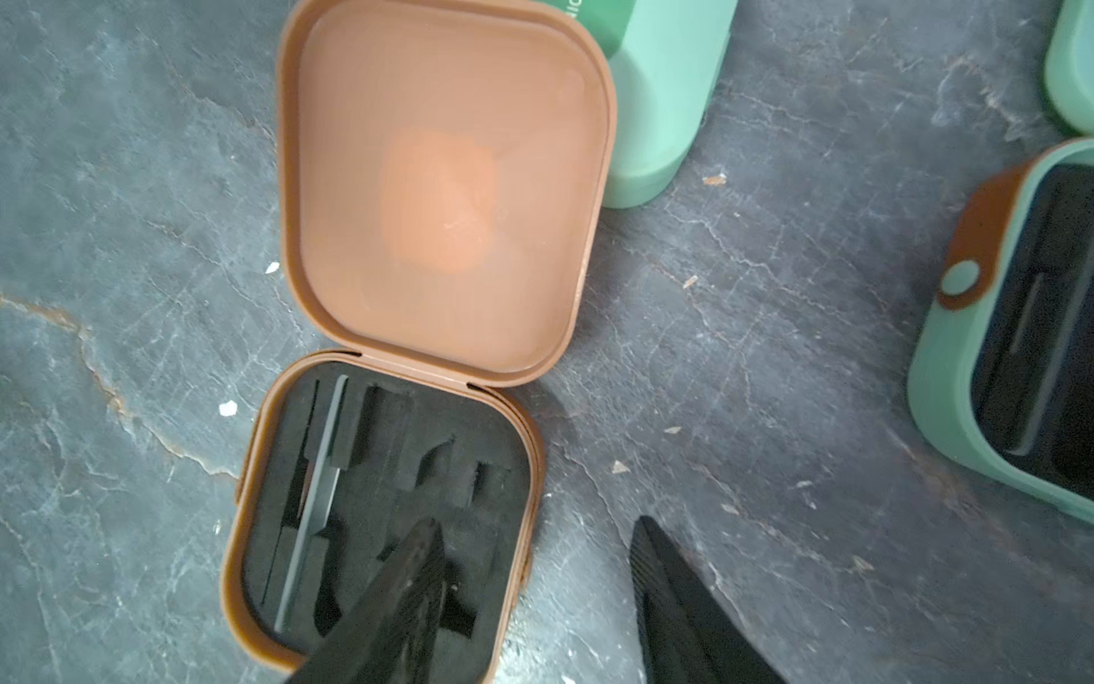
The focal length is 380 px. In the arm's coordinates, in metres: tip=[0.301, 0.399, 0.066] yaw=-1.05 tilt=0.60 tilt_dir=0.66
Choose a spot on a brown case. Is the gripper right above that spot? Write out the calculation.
Brown case: pixel (446, 105)
Going straight down, the gripper lands at: (553, 492)
Gap right in the image ≈ -0.032 m
Gap up in the image ≈ 0.122 m
Image right, in the arm's axes = (cos(yaw), sin(yaw)) = (cos(-1.05), sin(-1.05)) = (0.498, -0.867)
Image up, in the arm's axes = (-sin(yaw), cos(yaw)) = (0.867, 0.498)
Move = gap right * image right + gap up * image up = -0.032 * (0.498, -0.867) + 0.122 * (0.867, 0.498) = (0.090, 0.088) m
New position = tip + move = (0.301, 0.399) + (0.090, 0.088) = (0.391, 0.487) m
Length of the move = sqrt(0.090^2 + 0.088^2) = 0.126 m
Lined up (within 0.02 m)? 0.126 >= 0.02, so no
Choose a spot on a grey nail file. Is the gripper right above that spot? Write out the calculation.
Grey nail file: pixel (325, 473)
Going straight down, the gripper lands at: (553, 492)
Gap right in the image ≈ -0.086 m
Gap up in the image ≈ 0.008 m
Image right, in the arm's axes = (cos(yaw), sin(yaw)) = (cos(-1.05), sin(-1.05)) = (0.498, -0.867)
Image up, in the arm's axes = (-sin(yaw), cos(yaw)) = (0.867, 0.498)
Move = gap right * image right + gap up * image up = -0.086 * (0.498, -0.867) + 0.008 * (0.867, 0.498) = (-0.036, 0.079) m
New position = tip + move = (0.301, 0.399) + (-0.036, 0.079) = (0.265, 0.478) m
Length of the move = sqrt((-0.036)^2 + 0.079^2) = 0.087 m
Lined up (within 0.02 m)? 0.087 >= 0.02, so no
